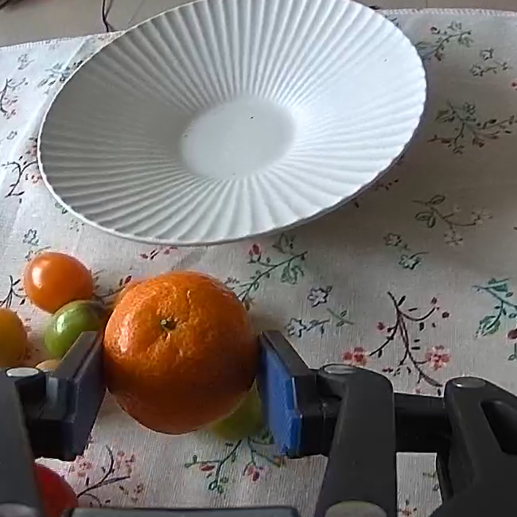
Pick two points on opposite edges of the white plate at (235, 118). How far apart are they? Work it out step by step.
Real size ~ 20.4 cm
Edge pixels: (40, 165), (423, 69)
Size in pixels = sqrt((423 - 40)**2 + (165 - 69)**2) = 395 px
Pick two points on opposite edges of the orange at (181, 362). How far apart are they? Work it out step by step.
Real size ~ 3.6 cm
Edge pixels: (153, 278), (203, 426)
Size in pixels = sqrt((203 - 153)**2 + (426 - 278)**2) = 156 px
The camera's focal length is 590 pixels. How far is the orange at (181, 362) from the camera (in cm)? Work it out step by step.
Distance from the camera = focal length * real size / size in pixels = 590 * 3.6 / 156 = 13.6 cm
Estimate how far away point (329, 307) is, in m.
0.248
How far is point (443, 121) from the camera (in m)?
0.310
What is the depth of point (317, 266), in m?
0.263
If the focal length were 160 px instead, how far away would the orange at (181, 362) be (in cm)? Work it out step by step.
Distance from the camera = focal length * real size / size in pixels = 160 * 3.6 / 156 = 3.7 cm
